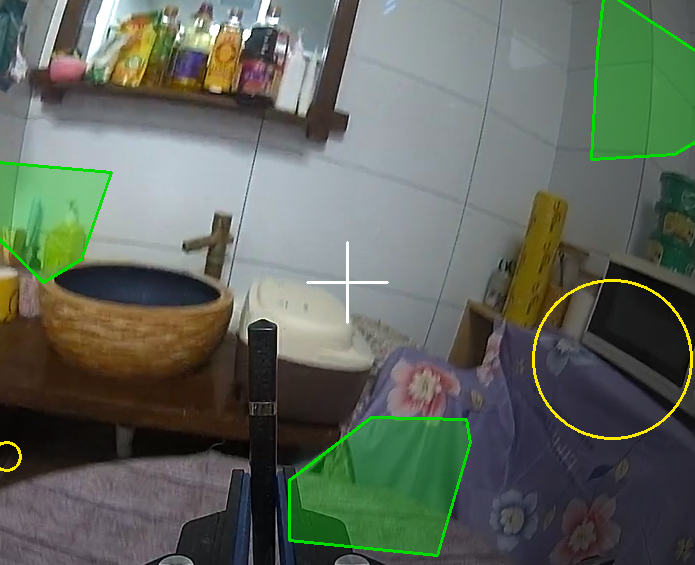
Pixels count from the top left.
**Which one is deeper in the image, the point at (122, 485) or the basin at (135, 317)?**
The basin at (135, 317).

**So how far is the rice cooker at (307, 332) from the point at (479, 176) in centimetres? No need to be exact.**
83 centimeters.

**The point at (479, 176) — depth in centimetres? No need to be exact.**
124 centimeters.

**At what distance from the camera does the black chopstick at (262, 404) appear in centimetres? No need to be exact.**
10 centimeters.

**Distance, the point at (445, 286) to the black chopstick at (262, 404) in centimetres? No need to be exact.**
123 centimeters.

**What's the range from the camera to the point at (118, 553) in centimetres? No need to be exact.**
33 centimeters.

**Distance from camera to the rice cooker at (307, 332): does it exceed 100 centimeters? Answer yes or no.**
No.

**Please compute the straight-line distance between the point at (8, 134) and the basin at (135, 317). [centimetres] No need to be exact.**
62 centimeters.

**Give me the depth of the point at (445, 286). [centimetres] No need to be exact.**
129 centimeters.

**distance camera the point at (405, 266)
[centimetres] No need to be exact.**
123 centimeters.

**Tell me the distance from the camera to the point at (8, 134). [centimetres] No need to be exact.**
76 centimeters.

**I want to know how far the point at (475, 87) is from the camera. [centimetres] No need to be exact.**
118 centimeters.

